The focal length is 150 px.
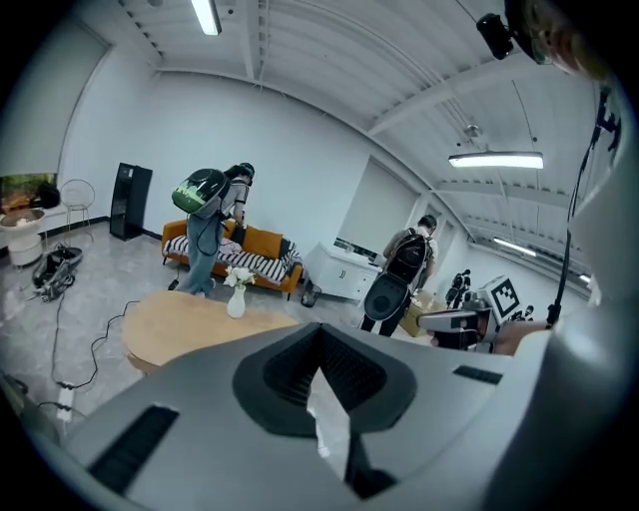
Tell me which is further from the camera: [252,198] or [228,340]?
[252,198]

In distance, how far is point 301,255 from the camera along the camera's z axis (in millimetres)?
2440

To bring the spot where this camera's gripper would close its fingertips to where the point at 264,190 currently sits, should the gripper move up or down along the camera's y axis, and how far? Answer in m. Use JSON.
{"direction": "up", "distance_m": 0.938}

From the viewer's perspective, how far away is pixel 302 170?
202.8 centimetres

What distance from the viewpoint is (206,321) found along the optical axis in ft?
2.11

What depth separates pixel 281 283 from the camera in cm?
173.2

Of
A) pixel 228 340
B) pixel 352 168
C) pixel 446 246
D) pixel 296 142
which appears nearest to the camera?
pixel 228 340

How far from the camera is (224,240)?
1797 millimetres

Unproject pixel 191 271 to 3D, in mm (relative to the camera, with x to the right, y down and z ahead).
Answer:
(-1103, 166, 1081)

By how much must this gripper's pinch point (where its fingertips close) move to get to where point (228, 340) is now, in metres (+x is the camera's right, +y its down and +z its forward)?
(-0.449, 0.378, 0.504)

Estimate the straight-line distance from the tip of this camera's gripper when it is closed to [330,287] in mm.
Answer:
2166

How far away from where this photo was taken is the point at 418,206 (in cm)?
290.5

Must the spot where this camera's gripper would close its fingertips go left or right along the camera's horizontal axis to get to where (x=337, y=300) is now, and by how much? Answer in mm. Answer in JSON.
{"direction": "right", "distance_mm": 321}

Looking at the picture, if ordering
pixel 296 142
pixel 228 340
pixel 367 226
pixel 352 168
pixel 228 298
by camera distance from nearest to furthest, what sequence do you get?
pixel 228 340, pixel 228 298, pixel 296 142, pixel 352 168, pixel 367 226

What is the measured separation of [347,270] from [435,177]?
2.65m

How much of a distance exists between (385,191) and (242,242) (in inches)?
103.65

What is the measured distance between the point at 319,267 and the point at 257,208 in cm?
124.8

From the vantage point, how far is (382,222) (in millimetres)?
2816

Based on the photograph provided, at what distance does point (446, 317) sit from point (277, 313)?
97.4cm

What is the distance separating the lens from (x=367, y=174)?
2.41 meters

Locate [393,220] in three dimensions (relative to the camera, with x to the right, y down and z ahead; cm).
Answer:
(154.9, -67.6, 288.4)

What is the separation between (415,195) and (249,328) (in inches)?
145.78

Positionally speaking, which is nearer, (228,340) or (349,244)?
(228,340)

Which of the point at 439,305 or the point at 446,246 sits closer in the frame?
the point at 439,305

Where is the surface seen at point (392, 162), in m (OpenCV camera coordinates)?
(1.365, -1.669, 2.369)

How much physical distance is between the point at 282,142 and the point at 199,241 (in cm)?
172.7

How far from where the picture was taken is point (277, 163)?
6.240ft
